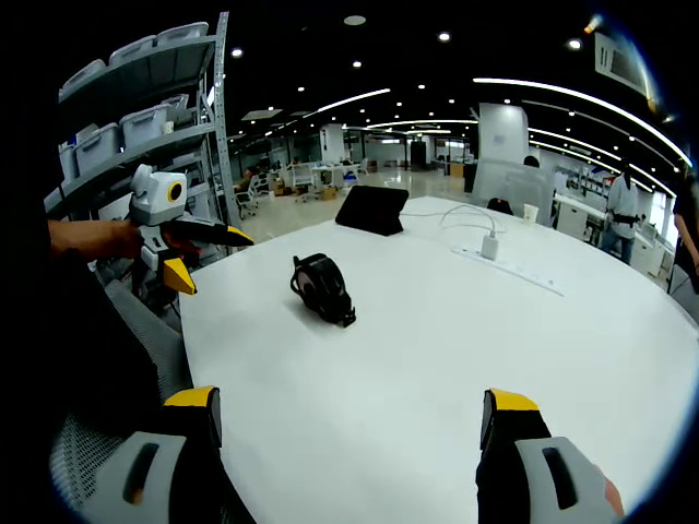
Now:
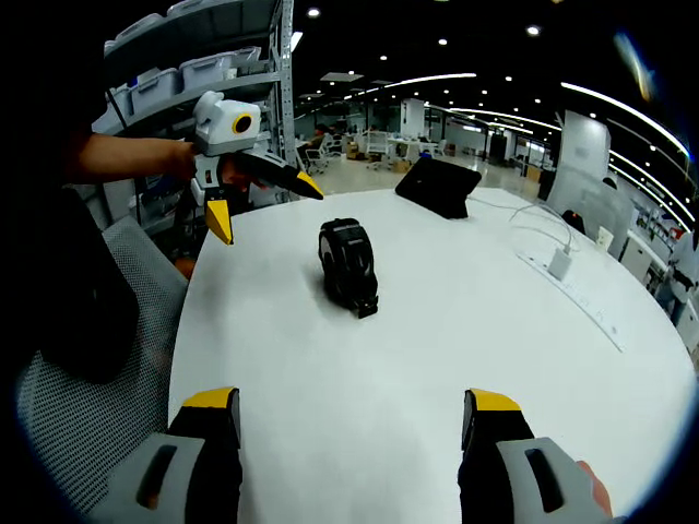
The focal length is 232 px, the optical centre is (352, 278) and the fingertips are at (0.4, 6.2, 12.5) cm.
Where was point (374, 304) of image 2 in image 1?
[352, 314]
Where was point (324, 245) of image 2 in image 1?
[303, 278]
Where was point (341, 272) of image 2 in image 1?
[322, 296]
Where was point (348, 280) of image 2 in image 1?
[330, 300]
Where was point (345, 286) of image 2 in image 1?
[328, 306]
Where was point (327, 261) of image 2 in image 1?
[307, 290]
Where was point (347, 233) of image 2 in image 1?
[321, 265]
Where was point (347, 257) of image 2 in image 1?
[325, 282]
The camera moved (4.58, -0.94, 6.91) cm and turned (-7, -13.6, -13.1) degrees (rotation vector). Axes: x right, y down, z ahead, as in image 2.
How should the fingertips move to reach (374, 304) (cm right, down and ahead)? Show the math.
Same point in image 1: (352, 314)
Lens distortion: small
Without the rotation = (352, 314) rotated by (7, 13.6, 13.1) degrees = (402, 291)
Disparity in x = 402 - 374 = 28 px
Pixels from centre = 402 - 352 = 50 px
Depth = (focal length · move right - pixels from centre · move ahead) / disparity = (232 · 4.58 - 50 · 6.91) / 28 = (1062.56 - 345.5) / 28 = 717.06 / 28 = 25.6 cm
Right of the camera = (x - centre x) · depth / focal length = (374 - 352) · 25.6 / 232 = 2.4 cm
Down from the camera = (y - centre y) · depth / focal length = (304 - 278) · 25.6 / 232 = 2.9 cm
Offset = (right, down, depth) - fingertips = (2.4, 2.9, 25.6) - (0.4, 6.2, 12.5) = (2.0, -3.3, 13.1) cm
Between the fingers? no
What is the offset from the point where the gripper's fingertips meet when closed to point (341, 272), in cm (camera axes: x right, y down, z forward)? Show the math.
Same point in image 1: (322, 296)
Lens distortion: small
Without the rotation = (322, 296) rotated by (7, 13.6, 13.1) degrees = (377, 267)
Disparity in x = 377 - 341 = 36 px
Pixels from centre = 377 - 352 = 25 px
Depth = (focal length · move right - pixels from centre · move ahead) / disparity = (232 · 4.58 - 25 · 6.91) / 36 = (1062.56 - 172.75) / 36 = 889.81 / 36 = 24.7 cm
Right of the camera = (x - centre x) · depth / focal length = (341 - 352) · 24.7 / 232 = -1.2 cm
Down from the camera = (y - centre y) · depth / focal length = (272 - 278) · 24.7 / 232 = -0.6 cm
Offset = (right, down, depth) - fingertips = (-1.2, -0.6, 24.7) - (0.4, 6.2, 12.5) = (-1.6, -6.8, 12.2) cm
Between the fingers? no
